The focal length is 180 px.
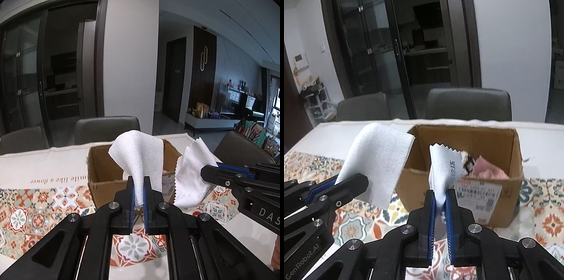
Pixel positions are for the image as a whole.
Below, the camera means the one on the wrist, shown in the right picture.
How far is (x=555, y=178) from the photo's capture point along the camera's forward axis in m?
0.361

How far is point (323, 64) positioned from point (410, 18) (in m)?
2.225

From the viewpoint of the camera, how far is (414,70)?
11.246 ft

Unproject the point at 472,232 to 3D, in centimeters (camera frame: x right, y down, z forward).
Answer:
(2.2, 4.3, 7.2)

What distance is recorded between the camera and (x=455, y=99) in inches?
28.22

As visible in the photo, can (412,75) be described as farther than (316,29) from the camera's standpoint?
Yes

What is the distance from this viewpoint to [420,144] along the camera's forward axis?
0.437m

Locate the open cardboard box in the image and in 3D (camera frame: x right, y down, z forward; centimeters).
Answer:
[496,134], at (15.1, -1.2, 34.4)

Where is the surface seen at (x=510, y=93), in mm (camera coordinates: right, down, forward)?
(711, -393, 1300)

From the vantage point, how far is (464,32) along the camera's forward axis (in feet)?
4.083

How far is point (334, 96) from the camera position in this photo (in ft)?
6.499

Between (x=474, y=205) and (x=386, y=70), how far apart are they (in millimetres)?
1732

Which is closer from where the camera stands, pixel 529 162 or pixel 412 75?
pixel 529 162

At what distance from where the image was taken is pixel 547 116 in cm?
190.3

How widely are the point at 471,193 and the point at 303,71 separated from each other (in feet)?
8.178

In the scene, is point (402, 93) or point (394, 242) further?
point (402, 93)

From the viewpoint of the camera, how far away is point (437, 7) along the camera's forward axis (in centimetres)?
269.2

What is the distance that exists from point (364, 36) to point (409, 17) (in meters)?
2.091
